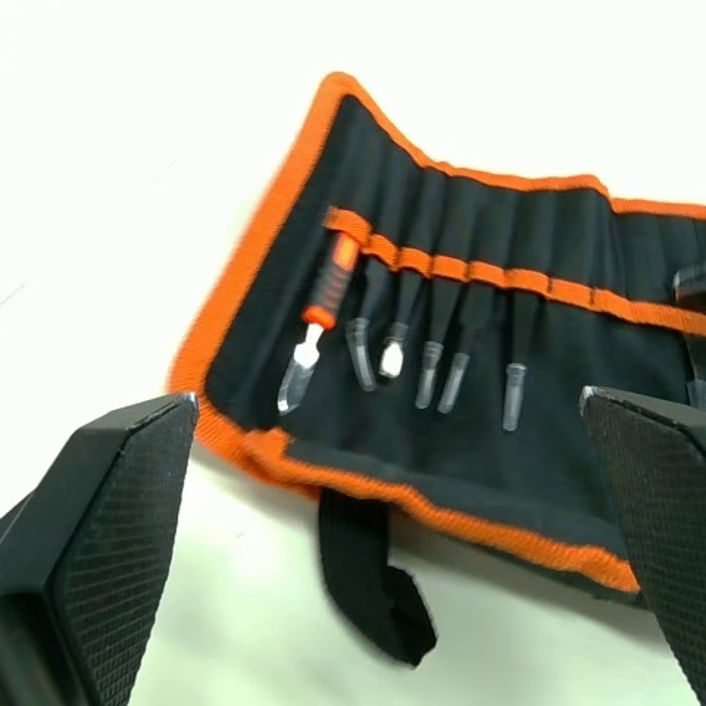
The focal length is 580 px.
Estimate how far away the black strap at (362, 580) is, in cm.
15.7
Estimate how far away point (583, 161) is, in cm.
26.7
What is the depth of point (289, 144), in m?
0.270
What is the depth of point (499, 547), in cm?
16.4
